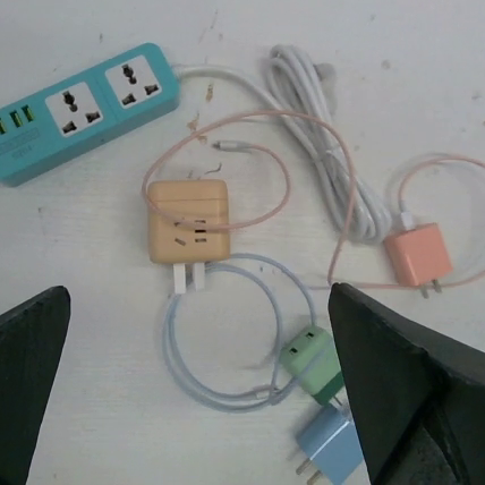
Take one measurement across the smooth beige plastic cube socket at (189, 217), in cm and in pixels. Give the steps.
Real size ≈ 5.7 cm
Edge pixels: (189, 180), (189, 263)
Apparent size = 263 − 180 = 83 px
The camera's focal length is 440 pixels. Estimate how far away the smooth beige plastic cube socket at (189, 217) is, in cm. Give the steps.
Depth = focal length × real size ÷ apparent size = 440 × 5.7 ÷ 83 = 30.2 cm
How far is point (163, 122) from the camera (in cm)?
36.8
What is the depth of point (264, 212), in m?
0.370
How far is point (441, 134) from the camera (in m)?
0.396
